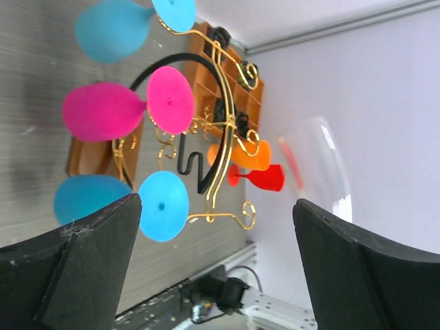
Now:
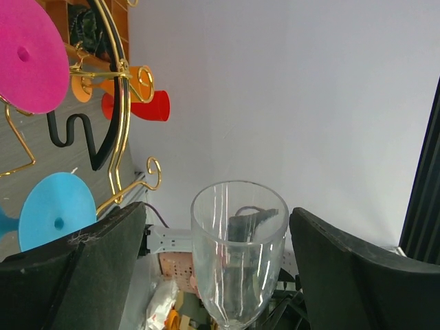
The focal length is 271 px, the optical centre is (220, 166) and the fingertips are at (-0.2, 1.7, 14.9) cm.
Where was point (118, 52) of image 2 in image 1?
[229, 109]
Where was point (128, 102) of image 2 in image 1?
[231, 145]
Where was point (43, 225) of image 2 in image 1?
[152, 203]
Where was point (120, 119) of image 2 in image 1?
[222, 156]
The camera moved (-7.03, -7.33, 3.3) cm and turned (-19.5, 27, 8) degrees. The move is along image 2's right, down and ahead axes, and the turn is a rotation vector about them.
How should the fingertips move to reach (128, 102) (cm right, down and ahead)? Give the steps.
In image 1: (231, 145)
Lens distortion: small
With the camera's turn undone = (231, 145) rotated by (19.5, -27, -8) degrees = (77, 45)
Parallax in y = 45 - 102 = -57 px
Pixels from centre = 45 - 166 = -121 px
Depth = (focal length * move down - pixels from centre * move ahead) / parallax = (271 * (-7.33) - (-121) * 3.3) / (-57) = (-1986.43 - (-399.3)) / (-57) = -1587.13 / (-57) = 27.8 cm
Right of the camera = (x - centre x) * depth / focal length = (128 - 220) * 27.8 / 271 = -9.4 cm
Down from the camera = (y - centre y) * depth / focal length = (102 - 166) * 27.8 / 271 = -6.6 cm
Offset = (right, down, depth) - fingertips = (-9.4, -6.6, 27.8) - (-0.2, 1.7, 14.9) = (-9.2, -8.3, 12.9) cm
Would the fingertips close on that exact spot? no
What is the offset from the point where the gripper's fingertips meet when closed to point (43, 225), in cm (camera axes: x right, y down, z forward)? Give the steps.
In image 1: (152, 203)
Lens distortion: small
With the camera's turn undone = (152, 203) rotated by (19.5, -27, -8) degrees = (-17, 128)
Parallax in y = 128 - 225 = -97 px
Pixels from centre = 128 - 166 = -38 px
Depth = (focal length * move down - pixels from centre * move ahead) / parallax = (271 * (-7.33) - (-38) * 3.3) / (-97) = (-1986.43 - (-125.4)) / (-97) = -1861.03 / (-97) = 19.2 cm
Right of the camera ~ -12.7 cm
Down from the camera ~ 4.2 cm
Offset = (right, down, depth) - fingertips = (-12.7, 4.2, 19.2) - (-0.2, 1.7, 14.9) = (-12.5, 2.5, 4.3) cm
Would the fingertips close on that exact spot? no
